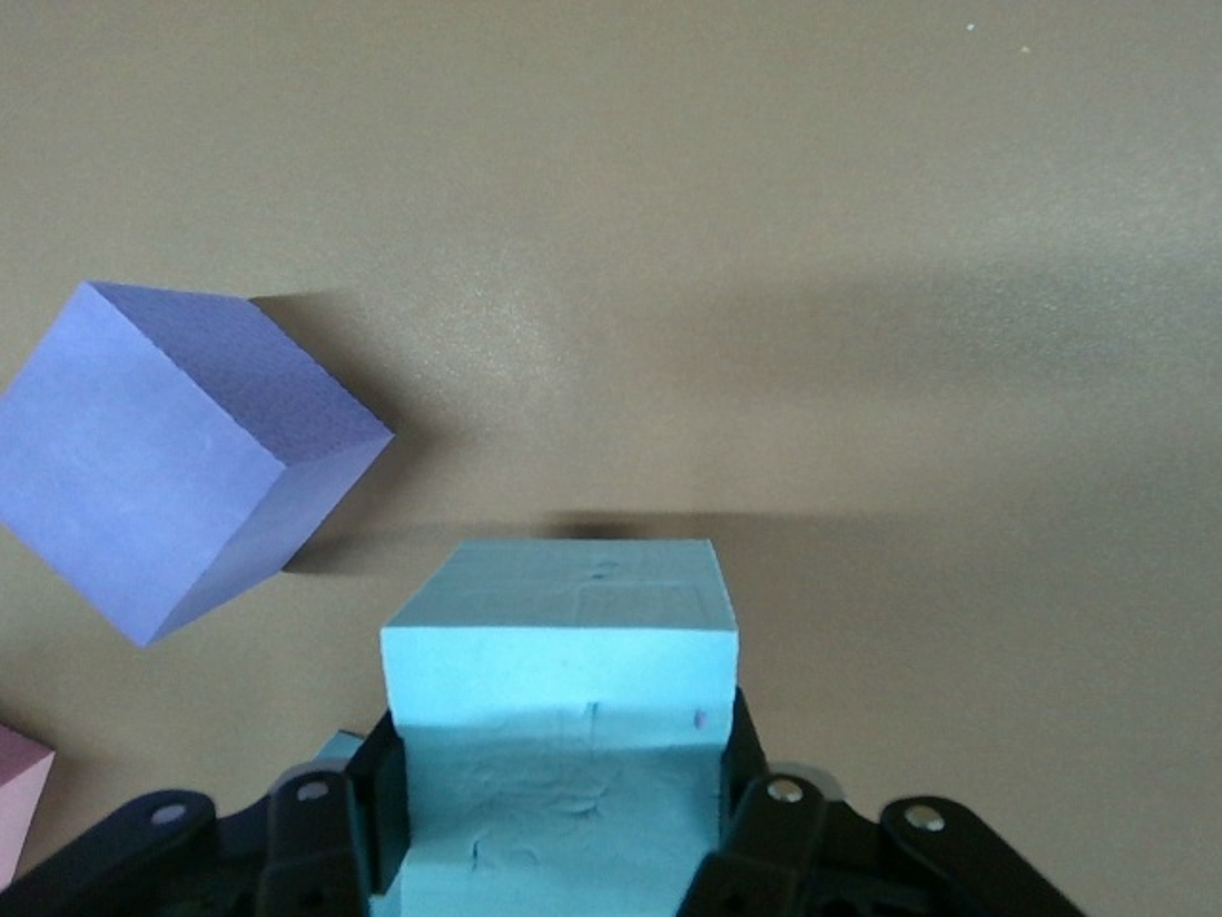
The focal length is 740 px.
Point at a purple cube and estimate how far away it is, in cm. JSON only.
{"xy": [174, 461], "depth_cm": 16.5}
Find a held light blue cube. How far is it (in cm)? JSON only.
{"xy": [558, 640], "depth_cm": 12.7}
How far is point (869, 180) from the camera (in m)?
0.193
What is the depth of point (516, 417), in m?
0.214
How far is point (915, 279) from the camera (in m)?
0.196
